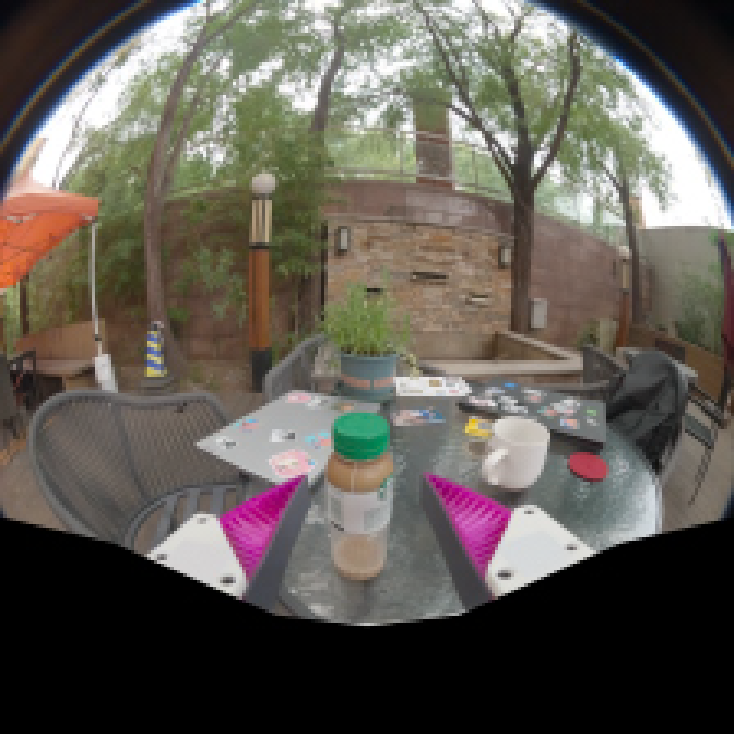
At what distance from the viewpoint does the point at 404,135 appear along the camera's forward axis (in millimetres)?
3116

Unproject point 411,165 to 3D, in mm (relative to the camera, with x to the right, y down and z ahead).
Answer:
(619, -2812, 3276)

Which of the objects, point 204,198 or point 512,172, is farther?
point 512,172

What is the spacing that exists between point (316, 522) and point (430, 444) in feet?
0.893

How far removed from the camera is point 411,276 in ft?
11.692

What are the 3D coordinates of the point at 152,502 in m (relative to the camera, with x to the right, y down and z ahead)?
(-0.612, 0.391, 0.563)

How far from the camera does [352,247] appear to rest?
3362mm

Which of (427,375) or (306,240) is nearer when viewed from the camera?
(427,375)

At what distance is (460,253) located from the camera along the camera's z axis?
3.554 metres

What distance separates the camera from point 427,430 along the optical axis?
0.552 metres

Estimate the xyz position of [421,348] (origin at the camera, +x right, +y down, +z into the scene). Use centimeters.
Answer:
(72.8, -22.6, 383.4)

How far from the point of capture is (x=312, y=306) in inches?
135.85

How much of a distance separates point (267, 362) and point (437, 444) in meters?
2.379

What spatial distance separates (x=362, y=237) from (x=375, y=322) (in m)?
3.081

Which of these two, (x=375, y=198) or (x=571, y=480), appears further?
(x=375, y=198)

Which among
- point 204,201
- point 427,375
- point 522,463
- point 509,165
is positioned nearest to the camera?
point 522,463

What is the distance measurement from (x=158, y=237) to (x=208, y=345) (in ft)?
4.936

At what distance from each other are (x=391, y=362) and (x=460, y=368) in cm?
163.9

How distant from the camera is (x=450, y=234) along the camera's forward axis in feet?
11.393

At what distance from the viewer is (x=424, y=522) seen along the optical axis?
315 millimetres

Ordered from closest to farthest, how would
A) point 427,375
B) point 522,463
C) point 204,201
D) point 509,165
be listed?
point 522,463, point 427,375, point 204,201, point 509,165

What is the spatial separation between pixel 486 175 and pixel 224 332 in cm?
442.1

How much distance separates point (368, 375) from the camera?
65.1 cm
